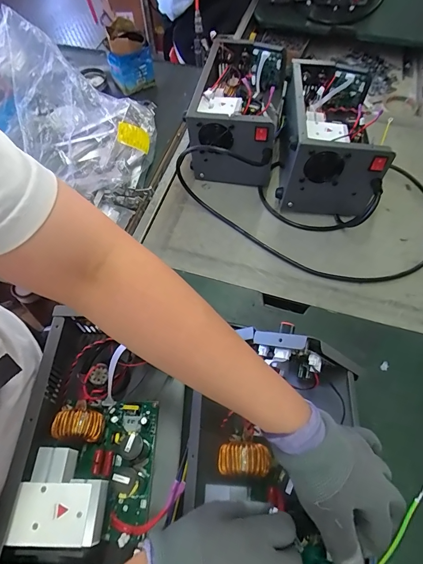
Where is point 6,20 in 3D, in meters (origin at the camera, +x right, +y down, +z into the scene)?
(-0.355, -0.453, 0.596)

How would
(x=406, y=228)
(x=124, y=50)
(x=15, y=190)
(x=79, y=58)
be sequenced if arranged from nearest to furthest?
(x=15, y=190) < (x=406, y=228) < (x=124, y=50) < (x=79, y=58)

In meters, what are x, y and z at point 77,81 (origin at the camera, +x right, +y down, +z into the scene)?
(-0.257, -0.386, 0.661)

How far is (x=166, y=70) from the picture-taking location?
36.90 inches

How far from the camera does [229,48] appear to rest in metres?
0.75

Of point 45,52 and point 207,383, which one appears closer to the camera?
point 207,383

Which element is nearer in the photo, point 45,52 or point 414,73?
point 45,52

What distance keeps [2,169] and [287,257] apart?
0.53 m

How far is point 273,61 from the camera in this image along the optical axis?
73.4cm

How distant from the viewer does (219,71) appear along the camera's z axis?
0.79 m

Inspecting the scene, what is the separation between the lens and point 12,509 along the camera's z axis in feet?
1.11

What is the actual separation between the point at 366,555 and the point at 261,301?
382 millimetres

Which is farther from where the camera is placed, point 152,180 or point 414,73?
point 414,73

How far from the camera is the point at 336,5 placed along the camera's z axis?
102.2cm

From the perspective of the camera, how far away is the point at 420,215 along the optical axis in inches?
28.37

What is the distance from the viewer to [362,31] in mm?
1000

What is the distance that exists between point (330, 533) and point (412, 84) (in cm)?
124.0

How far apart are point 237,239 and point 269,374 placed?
423 millimetres

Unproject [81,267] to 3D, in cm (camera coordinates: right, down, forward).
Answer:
(-10.1, -1.1, 26.6)

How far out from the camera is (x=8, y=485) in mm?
347

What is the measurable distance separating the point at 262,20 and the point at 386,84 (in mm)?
462

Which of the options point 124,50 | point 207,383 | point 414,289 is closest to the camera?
point 207,383

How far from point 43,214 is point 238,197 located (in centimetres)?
54.7
